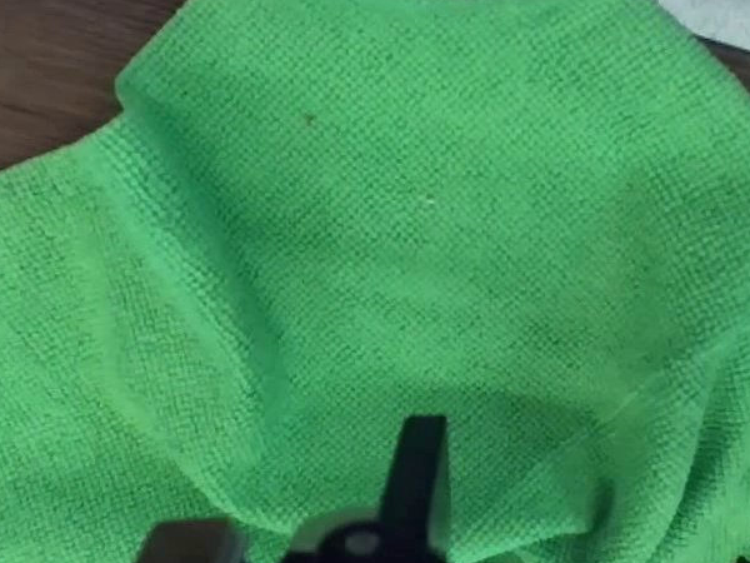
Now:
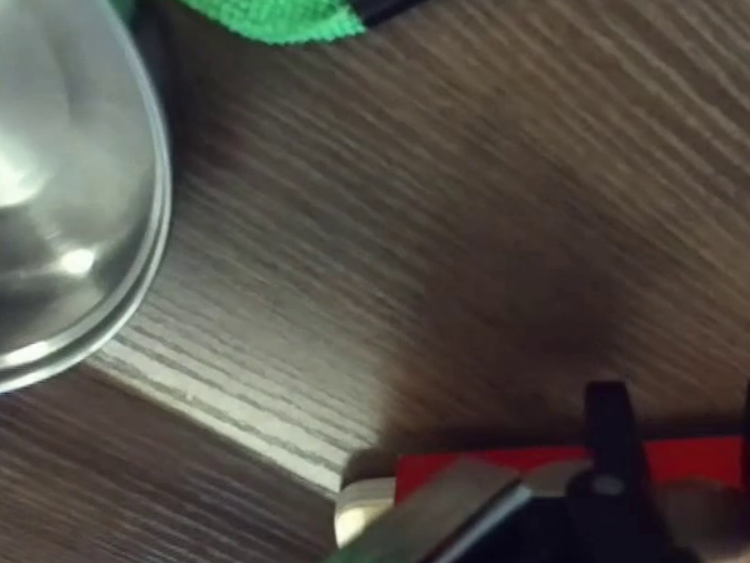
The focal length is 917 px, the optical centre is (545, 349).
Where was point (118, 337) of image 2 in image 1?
out of view
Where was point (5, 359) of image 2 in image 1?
out of view
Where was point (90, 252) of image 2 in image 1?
out of view
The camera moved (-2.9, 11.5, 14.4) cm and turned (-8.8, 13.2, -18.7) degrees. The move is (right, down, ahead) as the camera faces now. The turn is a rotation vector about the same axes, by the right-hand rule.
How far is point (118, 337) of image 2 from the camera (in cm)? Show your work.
Same point in image 1: out of view, so can't triangulate
Estimated depth ≈ 20.0 cm
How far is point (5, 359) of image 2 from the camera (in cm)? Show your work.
Same point in image 1: out of view, so can't triangulate
Estimated depth ≈ 17.0 cm
